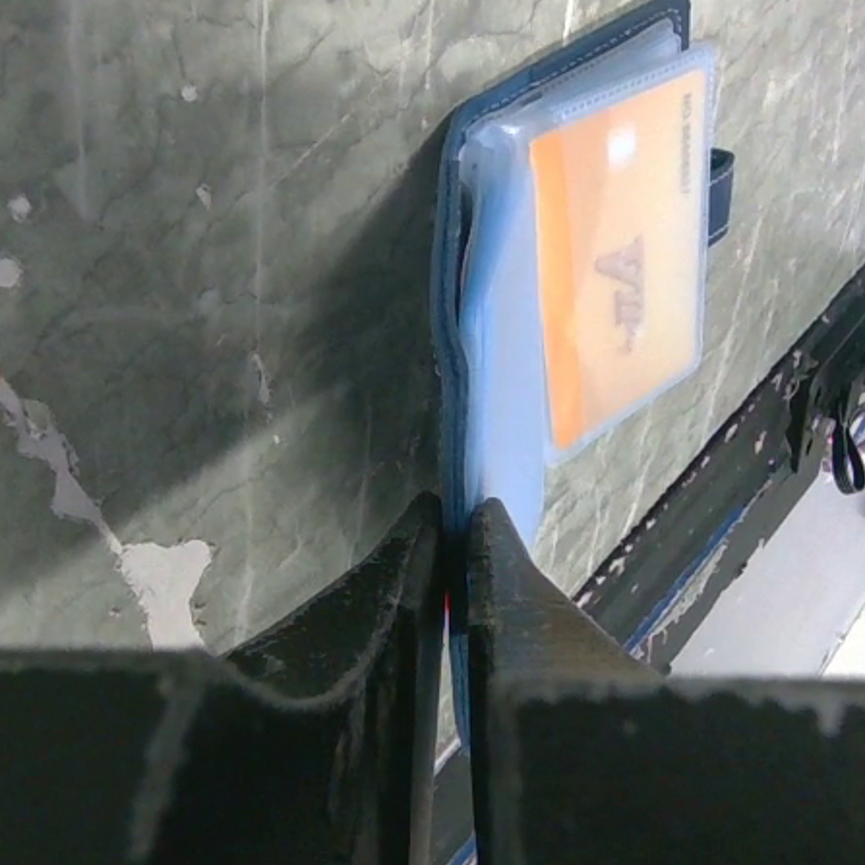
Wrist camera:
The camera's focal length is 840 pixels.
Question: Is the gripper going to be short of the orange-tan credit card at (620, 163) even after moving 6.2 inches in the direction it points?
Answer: No.

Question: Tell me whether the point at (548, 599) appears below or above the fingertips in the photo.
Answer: Below.

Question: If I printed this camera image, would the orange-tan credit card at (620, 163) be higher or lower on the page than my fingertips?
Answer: Higher.

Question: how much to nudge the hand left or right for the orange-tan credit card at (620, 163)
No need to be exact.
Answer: Right 3 centimeters.

